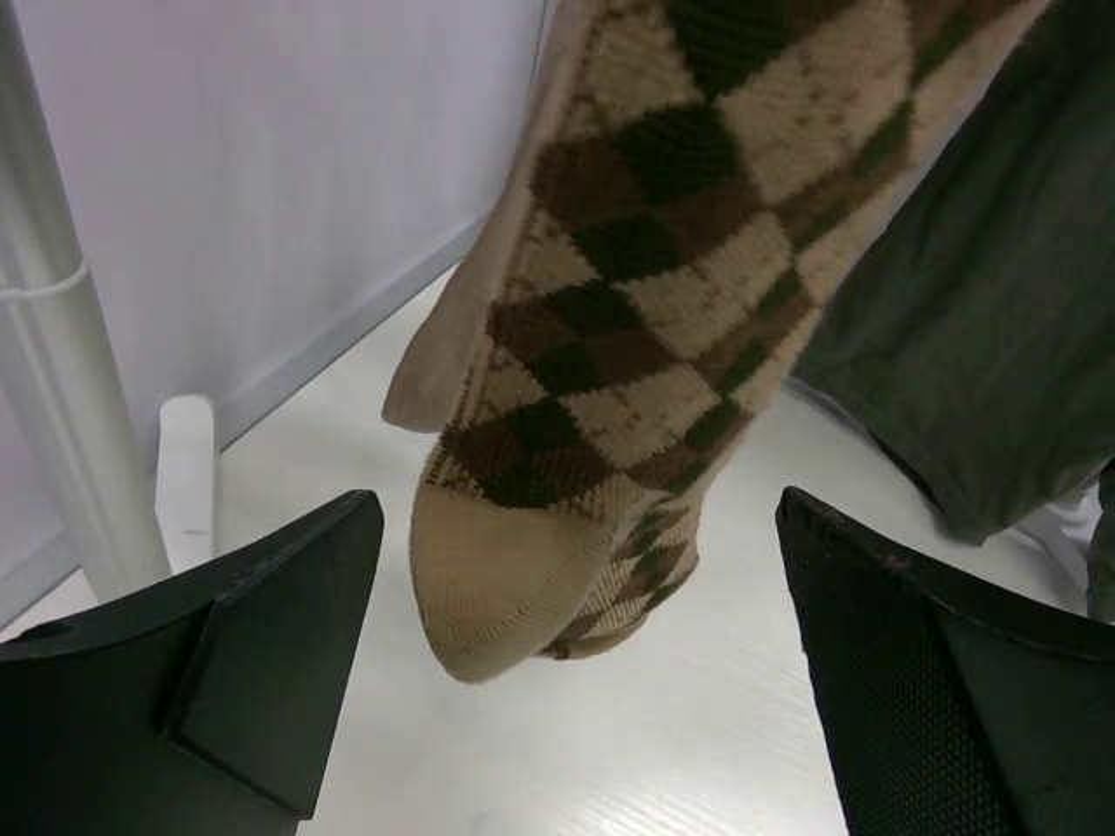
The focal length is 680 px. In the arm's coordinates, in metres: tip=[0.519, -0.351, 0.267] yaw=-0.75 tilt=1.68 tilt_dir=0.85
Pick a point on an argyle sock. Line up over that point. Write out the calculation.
Argyle sock: at (610, 347)
Where the gripper would land: (477, 830)
Error right in the picture ≈ -0.002 m
Error up in the picture ≈ -0.006 m (measured parallel to the ground, though from here the point appears above the landing spot)
Picture right, in the arm's axes = (cos(yaw), sin(yaw)) = (cos(-0.75), sin(-0.75)) = (0.732, -0.682)
Picture up, in the arm's axes = (-sin(yaw), cos(yaw)) = (0.682, 0.732)
Move = error right × picture right + error up × picture up = -0.002 × (0.732, -0.682) + (-0.006) × (0.682, 0.732) = (-0.006, -0.003) m
Goal = tip + move = (0.519, -0.351) + (-0.006, -0.003) = (0.513, -0.354) m
Length of the move = √((-0.006)² + (-0.003)²) = 0.007 m
Lined up before the move (within 0.02 m)? 0.007 < 0.02, so yes
